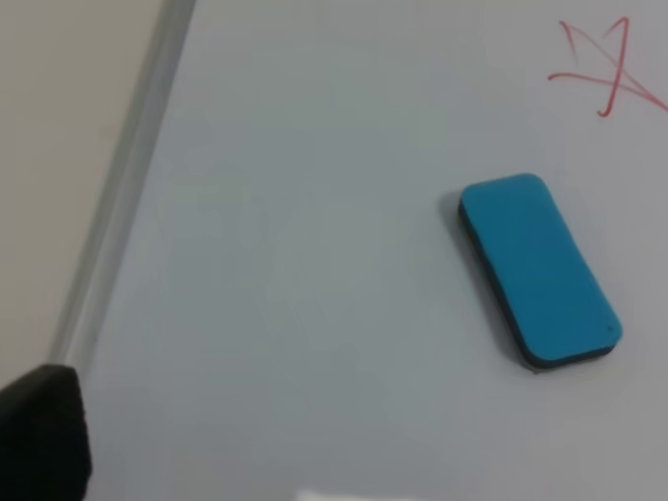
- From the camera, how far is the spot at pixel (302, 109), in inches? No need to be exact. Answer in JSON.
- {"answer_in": 15}
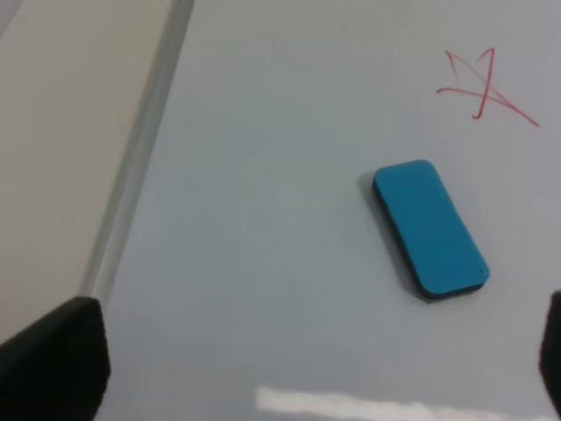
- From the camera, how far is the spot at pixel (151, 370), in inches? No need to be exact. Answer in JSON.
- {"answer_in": 12}
